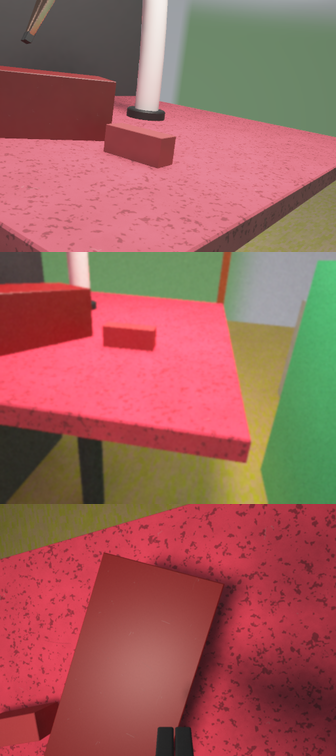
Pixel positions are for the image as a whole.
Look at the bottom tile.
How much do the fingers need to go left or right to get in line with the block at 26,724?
0.174 m left, approximately.
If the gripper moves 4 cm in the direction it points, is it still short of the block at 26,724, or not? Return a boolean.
true
